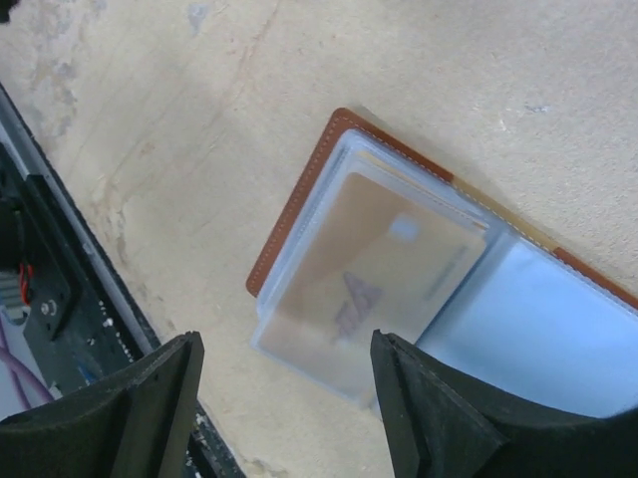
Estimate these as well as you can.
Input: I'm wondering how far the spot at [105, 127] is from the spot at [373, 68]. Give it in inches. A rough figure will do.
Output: 8 in
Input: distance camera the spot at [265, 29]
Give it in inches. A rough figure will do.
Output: 8 in
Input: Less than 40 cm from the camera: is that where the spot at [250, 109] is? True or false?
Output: True
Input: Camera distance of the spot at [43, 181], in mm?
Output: 360 mm
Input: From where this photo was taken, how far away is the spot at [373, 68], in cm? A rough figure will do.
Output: 18 cm
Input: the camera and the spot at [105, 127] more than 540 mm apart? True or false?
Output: False
